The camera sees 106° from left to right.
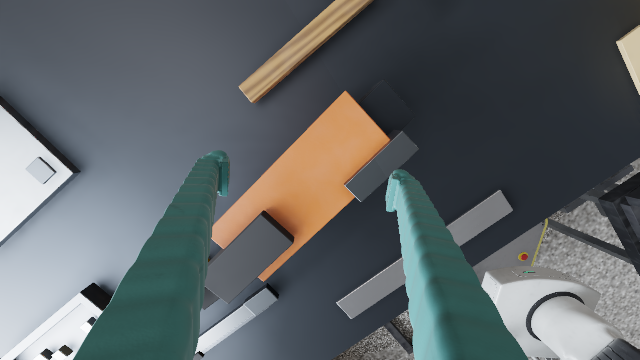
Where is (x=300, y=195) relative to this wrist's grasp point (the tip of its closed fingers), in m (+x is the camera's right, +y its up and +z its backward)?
(-0.019, -0.027, -0.088)

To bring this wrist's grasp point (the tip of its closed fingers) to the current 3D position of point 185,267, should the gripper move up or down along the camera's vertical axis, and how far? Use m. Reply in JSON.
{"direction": "down", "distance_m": 0.032}

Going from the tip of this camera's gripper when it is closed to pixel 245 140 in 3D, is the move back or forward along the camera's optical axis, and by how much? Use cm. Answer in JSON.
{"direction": "forward", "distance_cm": 18.4}

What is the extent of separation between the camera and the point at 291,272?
1.828 ft

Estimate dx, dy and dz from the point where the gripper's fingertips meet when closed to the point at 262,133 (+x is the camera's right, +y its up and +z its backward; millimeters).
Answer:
(-102, 90, -181)

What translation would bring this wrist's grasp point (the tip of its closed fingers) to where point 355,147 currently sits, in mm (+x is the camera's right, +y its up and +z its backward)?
(67, 48, -72)

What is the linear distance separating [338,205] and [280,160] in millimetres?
117

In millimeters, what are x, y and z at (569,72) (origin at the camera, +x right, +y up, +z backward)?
(481, 207, -471)

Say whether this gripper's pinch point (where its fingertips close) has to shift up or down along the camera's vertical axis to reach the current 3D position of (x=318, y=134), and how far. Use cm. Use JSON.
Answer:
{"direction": "up", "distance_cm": 6.7}

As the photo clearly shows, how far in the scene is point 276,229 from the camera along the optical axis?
1.252 feet

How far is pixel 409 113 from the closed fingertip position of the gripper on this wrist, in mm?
210

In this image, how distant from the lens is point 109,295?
559 millimetres

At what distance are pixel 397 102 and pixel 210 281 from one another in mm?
420

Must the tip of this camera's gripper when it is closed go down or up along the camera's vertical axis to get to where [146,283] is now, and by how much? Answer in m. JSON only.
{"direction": "down", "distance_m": 0.033}

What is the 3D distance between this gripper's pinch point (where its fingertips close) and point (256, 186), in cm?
12.1

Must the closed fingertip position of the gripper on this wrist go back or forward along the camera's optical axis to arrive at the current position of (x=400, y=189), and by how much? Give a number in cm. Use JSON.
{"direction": "back", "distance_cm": 4.7}

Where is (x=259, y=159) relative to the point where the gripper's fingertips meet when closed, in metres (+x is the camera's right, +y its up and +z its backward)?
(-0.111, 0.040, -0.193)

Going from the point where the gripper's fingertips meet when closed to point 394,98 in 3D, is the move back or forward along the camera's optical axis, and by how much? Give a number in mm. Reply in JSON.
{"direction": "forward", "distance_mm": 85}

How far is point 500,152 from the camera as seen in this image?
0.50 metres

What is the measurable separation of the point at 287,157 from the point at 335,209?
0.11 m
